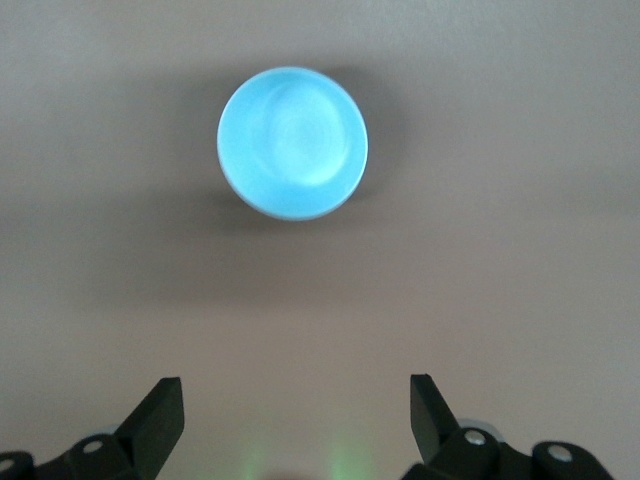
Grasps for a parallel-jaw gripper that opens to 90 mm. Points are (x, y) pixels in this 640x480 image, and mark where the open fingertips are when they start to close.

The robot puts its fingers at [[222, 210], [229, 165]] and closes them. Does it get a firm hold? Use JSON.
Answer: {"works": false, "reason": "finger_hits_object"}

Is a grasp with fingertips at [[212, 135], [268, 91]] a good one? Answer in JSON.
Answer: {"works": false, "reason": "slips"}

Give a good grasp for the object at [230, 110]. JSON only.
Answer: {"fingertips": [[222, 95], [258, 118]]}

